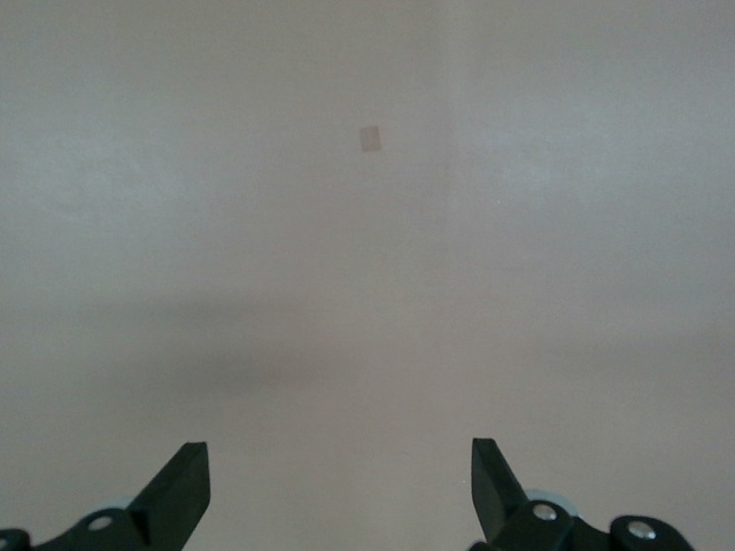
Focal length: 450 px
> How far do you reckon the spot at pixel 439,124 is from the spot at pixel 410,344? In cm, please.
Best guess: 28.0 centimetres.
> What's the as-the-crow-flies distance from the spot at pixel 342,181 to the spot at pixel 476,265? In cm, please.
approx 19.8 centimetres
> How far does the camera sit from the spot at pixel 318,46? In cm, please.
Close to 53.1 centimetres.
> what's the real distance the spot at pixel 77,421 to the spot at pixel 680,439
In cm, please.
About 82.1 centimetres apart.
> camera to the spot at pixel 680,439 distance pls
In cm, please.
59.8 centimetres, roughly.
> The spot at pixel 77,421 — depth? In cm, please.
It's roughly 60.2 centimetres from the lens.
